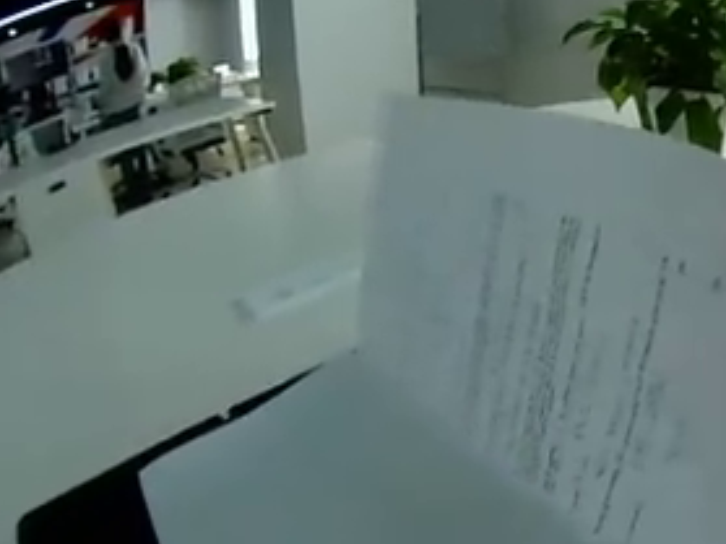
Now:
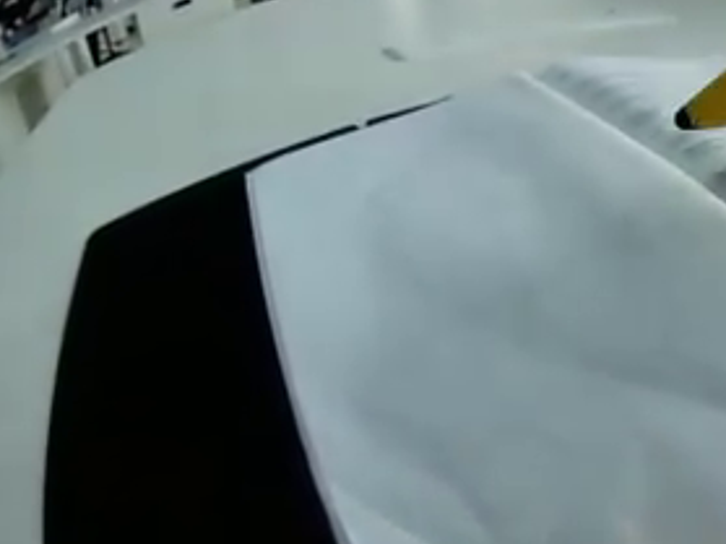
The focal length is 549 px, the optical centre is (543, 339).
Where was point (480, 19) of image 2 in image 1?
[320, 255]
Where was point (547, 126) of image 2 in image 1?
[376, 415]
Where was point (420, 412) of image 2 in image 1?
out of view
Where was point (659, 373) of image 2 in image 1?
out of view
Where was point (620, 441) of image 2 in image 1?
out of view
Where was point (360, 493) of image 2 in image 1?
out of view
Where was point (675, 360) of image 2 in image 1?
out of view
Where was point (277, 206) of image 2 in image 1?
[170, 514]
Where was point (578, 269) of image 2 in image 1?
out of view
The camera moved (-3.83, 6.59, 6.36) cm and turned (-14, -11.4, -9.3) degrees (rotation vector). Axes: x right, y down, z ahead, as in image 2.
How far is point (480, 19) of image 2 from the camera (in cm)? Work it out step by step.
Same point in image 1: (320, 255)
Lens distortion: too large to triangulate
Depth by eye: about 48.0 cm
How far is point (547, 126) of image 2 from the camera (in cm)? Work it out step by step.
Same point in image 1: (376, 415)
Lens distortion: too large to triangulate
Depth by eye: about 27.3 cm
